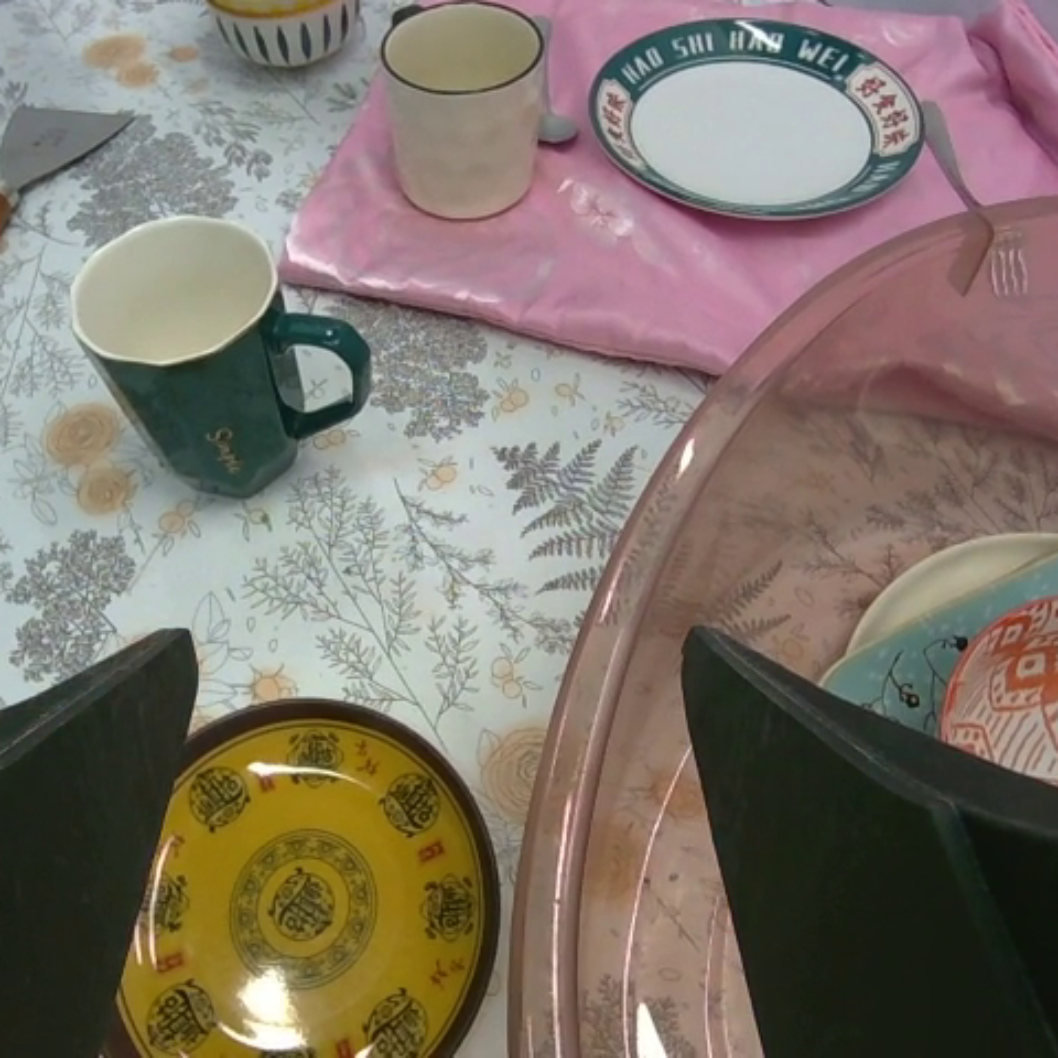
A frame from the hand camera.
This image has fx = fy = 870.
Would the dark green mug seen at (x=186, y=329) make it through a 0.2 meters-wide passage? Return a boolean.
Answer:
True
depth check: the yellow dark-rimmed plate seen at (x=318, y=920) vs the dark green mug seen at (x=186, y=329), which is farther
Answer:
The dark green mug
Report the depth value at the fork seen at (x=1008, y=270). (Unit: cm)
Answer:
About 28.6 centimeters
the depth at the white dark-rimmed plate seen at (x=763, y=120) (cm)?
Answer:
About 54.3 centimeters
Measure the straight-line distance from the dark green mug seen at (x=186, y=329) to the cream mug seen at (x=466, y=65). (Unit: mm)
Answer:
About 264 millimeters
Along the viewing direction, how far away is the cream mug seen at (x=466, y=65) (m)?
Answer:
About 0.505 meters
